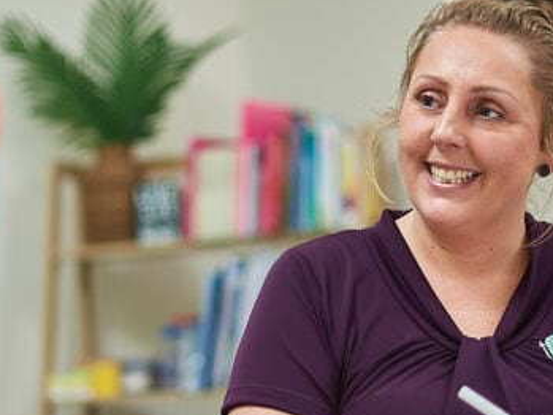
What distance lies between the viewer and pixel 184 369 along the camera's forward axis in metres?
3.47

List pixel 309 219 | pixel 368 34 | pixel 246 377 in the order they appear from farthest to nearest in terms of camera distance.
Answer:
pixel 309 219 → pixel 368 34 → pixel 246 377

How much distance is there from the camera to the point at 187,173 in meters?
3.56

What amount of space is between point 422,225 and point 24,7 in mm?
2524

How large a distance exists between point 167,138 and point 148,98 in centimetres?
43

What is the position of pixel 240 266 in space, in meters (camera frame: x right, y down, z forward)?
(-0.11, 0.17, 3.42)

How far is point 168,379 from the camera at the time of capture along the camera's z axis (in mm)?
3527

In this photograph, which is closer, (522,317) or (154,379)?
(522,317)

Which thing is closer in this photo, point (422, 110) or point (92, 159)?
point (422, 110)

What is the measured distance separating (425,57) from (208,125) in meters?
2.56

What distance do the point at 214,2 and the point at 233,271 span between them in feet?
3.54

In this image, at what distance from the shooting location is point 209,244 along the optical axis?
11.4 ft

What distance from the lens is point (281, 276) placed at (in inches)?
55.9

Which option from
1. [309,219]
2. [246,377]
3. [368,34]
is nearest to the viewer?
[246,377]

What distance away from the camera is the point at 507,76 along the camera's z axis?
1445mm

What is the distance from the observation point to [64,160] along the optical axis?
12.2 ft

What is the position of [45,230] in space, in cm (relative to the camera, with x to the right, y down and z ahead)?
(-75, 7, 377)

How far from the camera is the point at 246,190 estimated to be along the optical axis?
341 cm

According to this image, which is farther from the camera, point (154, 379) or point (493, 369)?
point (154, 379)

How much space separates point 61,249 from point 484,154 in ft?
7.69

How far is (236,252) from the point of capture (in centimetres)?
384

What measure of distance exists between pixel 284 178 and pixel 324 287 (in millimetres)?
1987

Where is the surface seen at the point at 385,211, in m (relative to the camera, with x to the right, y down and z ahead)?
(0.14, 0.01, 1.57)
